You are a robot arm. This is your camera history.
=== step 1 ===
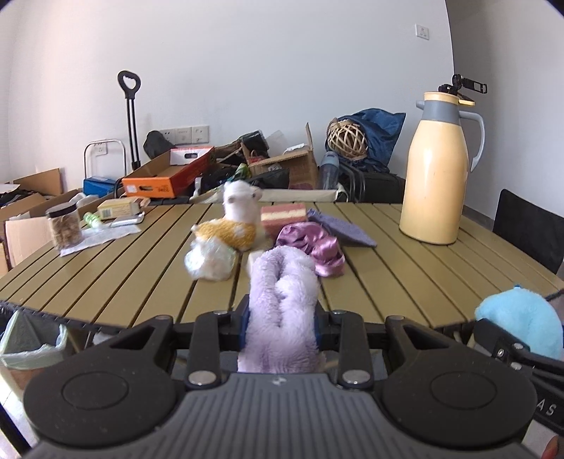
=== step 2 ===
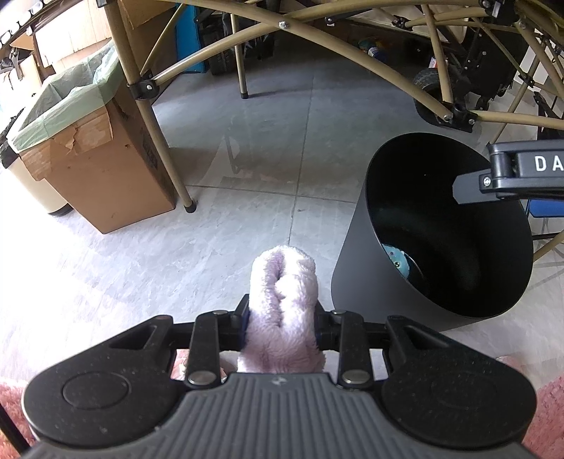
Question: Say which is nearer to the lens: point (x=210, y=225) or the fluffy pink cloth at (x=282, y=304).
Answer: The fluffy pink cloth at (x=282, y=304).

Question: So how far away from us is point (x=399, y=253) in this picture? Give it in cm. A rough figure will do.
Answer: About 45 cm.

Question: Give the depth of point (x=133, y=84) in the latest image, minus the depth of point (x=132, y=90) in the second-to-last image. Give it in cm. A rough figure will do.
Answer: -61 cm.

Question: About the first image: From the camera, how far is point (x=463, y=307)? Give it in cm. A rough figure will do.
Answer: About 29 cm.

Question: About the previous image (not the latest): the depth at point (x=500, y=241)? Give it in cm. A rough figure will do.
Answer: About 49 cm.

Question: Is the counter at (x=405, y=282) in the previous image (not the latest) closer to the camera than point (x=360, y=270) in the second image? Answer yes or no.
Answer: No.

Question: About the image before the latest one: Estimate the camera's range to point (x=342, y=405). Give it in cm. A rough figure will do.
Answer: About 5 cm.

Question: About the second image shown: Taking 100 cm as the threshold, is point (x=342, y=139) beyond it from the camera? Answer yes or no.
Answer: No.

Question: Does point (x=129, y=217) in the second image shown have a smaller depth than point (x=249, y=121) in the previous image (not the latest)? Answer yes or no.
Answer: Yes.

